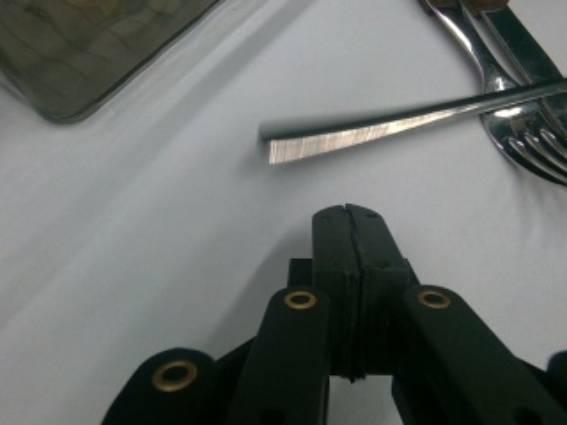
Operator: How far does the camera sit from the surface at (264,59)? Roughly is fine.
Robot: 15 centimetres.
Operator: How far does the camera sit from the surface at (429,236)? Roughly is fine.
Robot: 11 centimetres.
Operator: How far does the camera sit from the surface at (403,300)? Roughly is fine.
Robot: 7 centimetres.
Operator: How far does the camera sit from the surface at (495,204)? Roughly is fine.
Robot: 12 centimetres.
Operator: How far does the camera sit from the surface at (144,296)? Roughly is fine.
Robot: 11 centimetres.
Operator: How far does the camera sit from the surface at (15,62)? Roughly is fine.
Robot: 11 centimetres.
